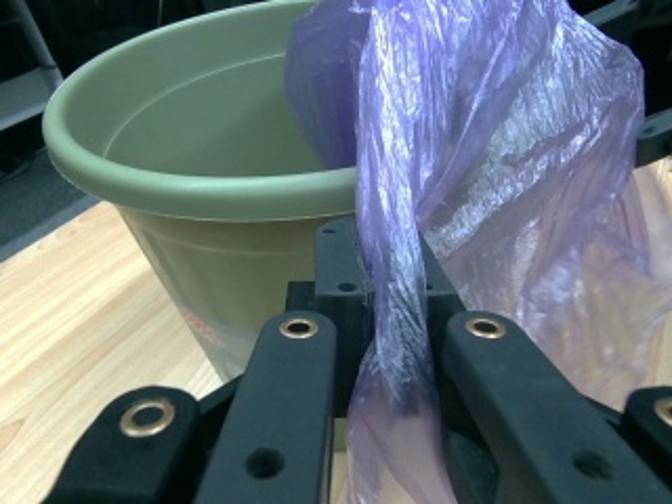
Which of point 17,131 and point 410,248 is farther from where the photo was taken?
point 17,131

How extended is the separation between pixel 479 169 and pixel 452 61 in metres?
0.031

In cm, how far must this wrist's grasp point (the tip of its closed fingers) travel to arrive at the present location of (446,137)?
4.3

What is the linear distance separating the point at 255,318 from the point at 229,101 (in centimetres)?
16.9

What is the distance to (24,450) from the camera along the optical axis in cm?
27.9

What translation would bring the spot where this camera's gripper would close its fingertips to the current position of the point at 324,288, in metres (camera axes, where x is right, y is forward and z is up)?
(-0.010, -0.033, 0.001)

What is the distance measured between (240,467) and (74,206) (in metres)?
1.893

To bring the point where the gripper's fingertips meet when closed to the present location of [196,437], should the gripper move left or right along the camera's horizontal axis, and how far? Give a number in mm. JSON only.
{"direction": "left", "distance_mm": 25}

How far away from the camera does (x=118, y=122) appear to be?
224mm

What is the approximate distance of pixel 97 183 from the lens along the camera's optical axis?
0.136 metres

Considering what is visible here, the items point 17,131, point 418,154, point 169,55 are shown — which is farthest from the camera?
point 17,131

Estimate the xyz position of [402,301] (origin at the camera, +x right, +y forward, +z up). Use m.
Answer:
(0.012, 0.084, -0.009)

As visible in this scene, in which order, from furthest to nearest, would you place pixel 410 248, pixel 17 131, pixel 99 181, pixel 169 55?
pixel 17 131, pixel 169 55, pixel 99 181, pixel 410 248

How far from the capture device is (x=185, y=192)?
0.123 metres

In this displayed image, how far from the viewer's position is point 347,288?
0.082 m

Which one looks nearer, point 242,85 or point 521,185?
point 521,185

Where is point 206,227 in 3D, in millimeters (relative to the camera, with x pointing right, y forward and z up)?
(-40, 141, 8)

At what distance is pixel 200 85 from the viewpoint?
10.71 inches

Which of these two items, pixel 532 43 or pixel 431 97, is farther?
pixel 532 43

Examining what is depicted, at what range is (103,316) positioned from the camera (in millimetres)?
362

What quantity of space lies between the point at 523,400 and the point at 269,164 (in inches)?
10.82

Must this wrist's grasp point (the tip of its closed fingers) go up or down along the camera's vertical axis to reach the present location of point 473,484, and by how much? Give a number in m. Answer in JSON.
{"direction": "down", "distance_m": 0.027}

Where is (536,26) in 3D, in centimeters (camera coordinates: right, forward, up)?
(6.2, 14.2, 7.0)

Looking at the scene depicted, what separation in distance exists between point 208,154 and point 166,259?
0.133m

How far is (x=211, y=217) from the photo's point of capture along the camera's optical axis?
123 mm

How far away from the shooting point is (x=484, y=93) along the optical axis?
12.9 centimetres

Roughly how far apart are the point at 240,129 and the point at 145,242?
0.476ft
